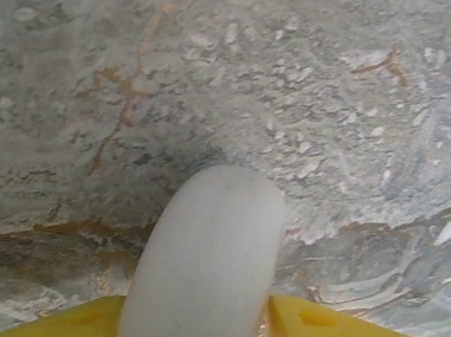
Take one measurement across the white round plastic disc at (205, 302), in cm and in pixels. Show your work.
Actual size ≈ 2.1 cm
Edge pixels: (133, 278), (259, 321)
Size in the image = √((259 - 133)² + (321 - 278)²) = 133 px
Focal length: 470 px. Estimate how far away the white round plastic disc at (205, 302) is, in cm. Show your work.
Distance from the camera = focal length × actual size / size in the image = 470 × 2.1 / 133 = 7.4 cm
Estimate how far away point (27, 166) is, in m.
0.08
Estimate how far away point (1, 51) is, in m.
0.07
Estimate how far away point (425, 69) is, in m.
0.12
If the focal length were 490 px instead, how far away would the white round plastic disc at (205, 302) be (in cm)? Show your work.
Distance from the camera = focal length × actual size / size in the image = 490 × 2.1 / 133 = 7.7 cm
